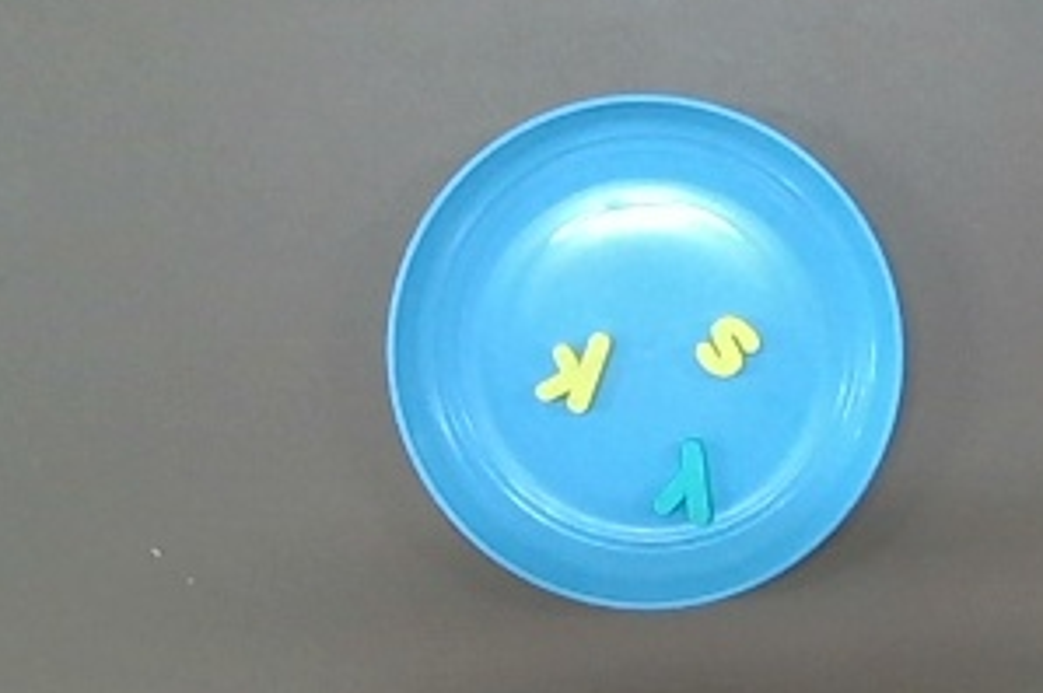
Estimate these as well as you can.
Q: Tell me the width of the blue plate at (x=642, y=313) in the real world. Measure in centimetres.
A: 19.5
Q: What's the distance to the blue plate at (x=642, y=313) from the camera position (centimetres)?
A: 53.4
